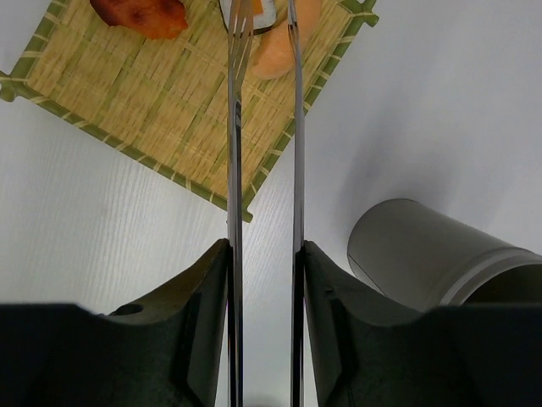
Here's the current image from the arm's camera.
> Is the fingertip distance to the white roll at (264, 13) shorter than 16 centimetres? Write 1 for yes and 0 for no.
0
